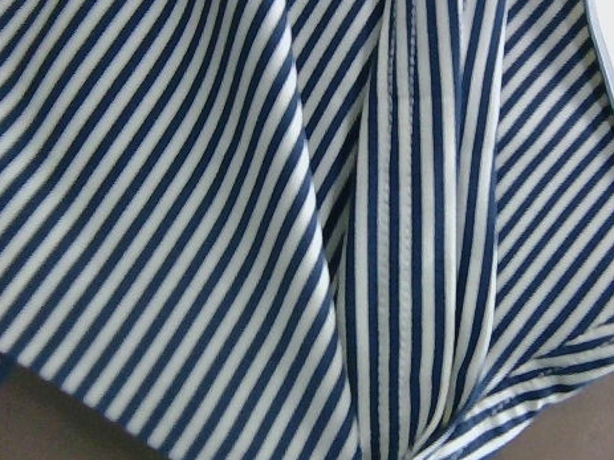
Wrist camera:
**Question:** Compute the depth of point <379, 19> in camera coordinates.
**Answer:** approx. 18.1cm

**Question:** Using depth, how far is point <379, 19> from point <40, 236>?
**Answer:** approx. 11.7cm

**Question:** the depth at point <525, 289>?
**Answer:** approx. 18.5cm

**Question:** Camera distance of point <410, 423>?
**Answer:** approx. 16.9cm

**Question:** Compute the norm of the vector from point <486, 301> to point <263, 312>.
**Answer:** approx. 6.3cm

